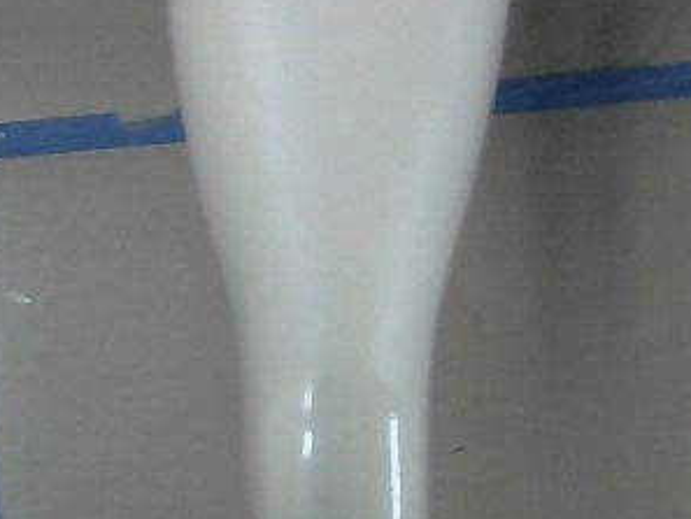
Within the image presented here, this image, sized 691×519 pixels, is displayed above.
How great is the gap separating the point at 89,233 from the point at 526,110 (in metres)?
0.13

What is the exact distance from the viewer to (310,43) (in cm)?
13.4

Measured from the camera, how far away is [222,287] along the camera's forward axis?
321 mm

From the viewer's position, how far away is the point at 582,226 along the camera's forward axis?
33.2 cm

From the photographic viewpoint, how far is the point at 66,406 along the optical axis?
32.4 cm

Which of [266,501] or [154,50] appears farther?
[154,50]

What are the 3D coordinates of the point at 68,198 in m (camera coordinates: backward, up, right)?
(-0.309, 0.018, -0.080)

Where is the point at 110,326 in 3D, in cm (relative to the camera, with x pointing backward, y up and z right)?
(-32.0, -2.0, -7.1)

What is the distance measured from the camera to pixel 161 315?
1.054ft

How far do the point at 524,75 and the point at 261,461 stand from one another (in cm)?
20.4

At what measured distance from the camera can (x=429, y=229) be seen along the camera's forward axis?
0.465 ft

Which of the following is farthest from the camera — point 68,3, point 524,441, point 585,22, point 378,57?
point 524,441

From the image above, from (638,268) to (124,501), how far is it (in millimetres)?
176

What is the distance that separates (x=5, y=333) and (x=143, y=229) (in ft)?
0.17

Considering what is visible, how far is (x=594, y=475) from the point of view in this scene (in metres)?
0.35

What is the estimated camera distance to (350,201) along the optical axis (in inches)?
5.41

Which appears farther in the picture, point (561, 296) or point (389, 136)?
point (561, 296)

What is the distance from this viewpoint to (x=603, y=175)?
32.9 centimetres

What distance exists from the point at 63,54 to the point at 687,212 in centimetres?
19.0

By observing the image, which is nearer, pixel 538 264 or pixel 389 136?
pixel 389 136

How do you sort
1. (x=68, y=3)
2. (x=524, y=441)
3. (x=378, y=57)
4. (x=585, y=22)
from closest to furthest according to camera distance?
1. (x=378, y=57)
2. (x=68, y=3)
3. (x=585, y=22)
4. (x=524, y=441)

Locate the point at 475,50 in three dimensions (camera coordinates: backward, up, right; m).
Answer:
(-0.141, 0.027, 0.016)

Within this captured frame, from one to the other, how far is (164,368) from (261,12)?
0.21 m
